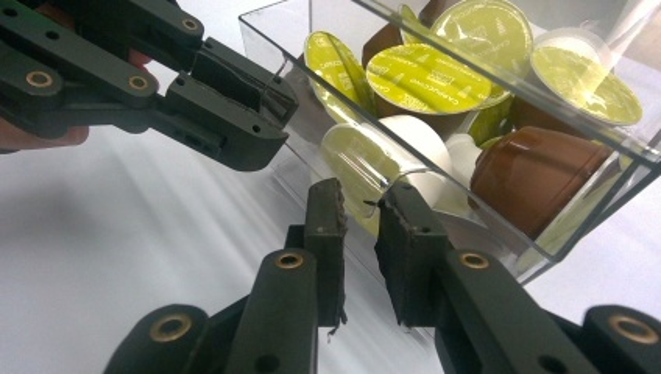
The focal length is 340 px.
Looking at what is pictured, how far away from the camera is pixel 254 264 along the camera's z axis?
0.185 meters

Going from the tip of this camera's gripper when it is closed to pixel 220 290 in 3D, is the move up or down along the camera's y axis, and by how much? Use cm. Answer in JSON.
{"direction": "down", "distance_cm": 4.8}

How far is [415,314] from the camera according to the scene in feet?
0.247

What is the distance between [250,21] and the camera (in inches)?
5.55

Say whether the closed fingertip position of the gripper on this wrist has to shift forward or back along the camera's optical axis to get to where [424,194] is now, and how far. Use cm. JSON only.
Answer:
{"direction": "back", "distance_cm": 2.1}

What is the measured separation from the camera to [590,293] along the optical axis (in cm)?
17.9

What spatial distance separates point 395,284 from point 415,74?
0.086m

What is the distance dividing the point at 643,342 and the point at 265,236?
168 millimetres

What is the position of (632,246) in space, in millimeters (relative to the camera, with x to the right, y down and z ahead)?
(177, 35, 197)

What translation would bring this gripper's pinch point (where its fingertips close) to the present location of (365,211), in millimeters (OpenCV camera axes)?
(3, 2, 3)

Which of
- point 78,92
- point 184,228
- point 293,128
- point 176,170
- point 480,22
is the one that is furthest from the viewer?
point 176,170

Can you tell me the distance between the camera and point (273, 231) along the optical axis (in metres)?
0.198

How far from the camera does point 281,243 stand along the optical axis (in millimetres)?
193

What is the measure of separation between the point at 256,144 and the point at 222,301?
0.323ft

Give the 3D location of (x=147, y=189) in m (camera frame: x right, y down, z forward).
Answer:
(-0.116, 0.002, 0.215)

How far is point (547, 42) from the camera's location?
0.155m

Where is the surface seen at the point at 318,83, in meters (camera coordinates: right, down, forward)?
(-0.003, -0.032, 0.105)

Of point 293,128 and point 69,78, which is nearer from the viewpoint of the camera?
point 69,78

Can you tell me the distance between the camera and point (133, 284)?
0.177m

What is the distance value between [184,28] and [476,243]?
0.392 ft

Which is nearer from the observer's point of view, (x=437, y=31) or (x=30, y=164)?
(x=437, y=31)

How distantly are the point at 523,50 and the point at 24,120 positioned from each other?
184mm

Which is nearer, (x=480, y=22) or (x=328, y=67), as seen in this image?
(x=328, y=67)

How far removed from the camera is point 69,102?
9.0 cm

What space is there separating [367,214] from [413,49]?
0.079m

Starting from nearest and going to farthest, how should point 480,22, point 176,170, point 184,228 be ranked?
1. point 480,22
2. point 184,228
3. point 176,170

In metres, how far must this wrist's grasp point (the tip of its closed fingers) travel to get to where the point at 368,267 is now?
0.079
